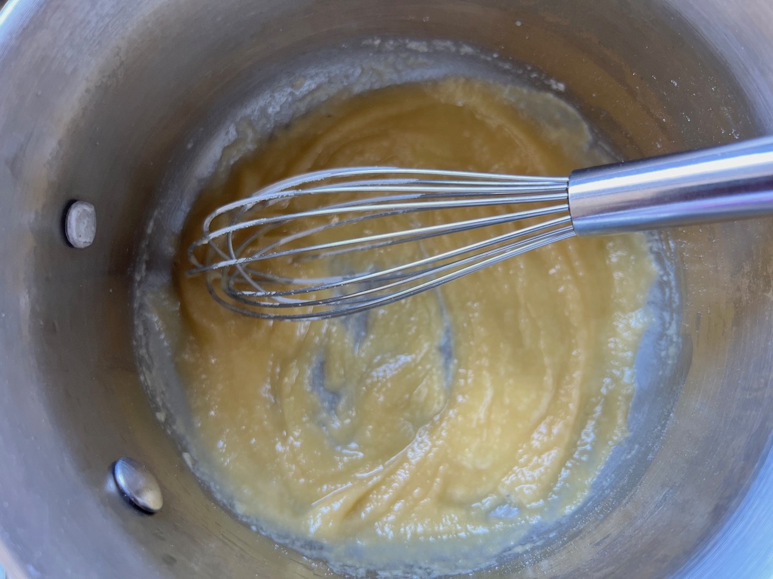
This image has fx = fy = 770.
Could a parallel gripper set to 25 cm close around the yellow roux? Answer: yes
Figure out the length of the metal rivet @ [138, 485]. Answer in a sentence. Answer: It's 1.5 cm long.
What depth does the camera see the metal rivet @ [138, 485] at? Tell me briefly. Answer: Looks like 17.9 cm.
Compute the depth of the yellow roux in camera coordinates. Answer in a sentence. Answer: The depth is 22.0 cm.
